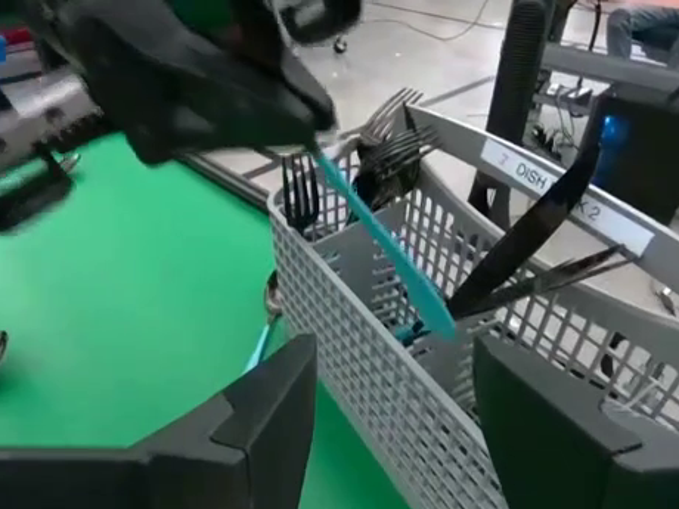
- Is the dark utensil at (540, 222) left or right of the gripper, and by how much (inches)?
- For the dark utensil at (540, 222): 3.1 in right.
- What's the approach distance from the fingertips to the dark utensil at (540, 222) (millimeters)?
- Estimated 125 mm.
